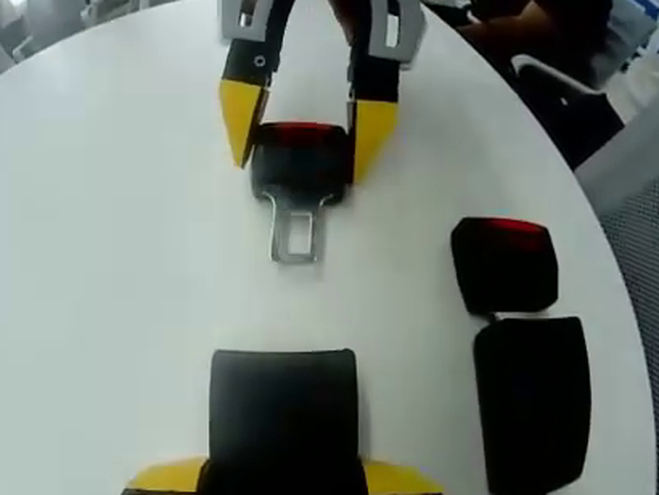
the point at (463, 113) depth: 24.8 cm
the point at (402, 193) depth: 19.0 cm
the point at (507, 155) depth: 22.5 cm
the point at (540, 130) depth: 25.6 cm
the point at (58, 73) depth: 30.2 cm
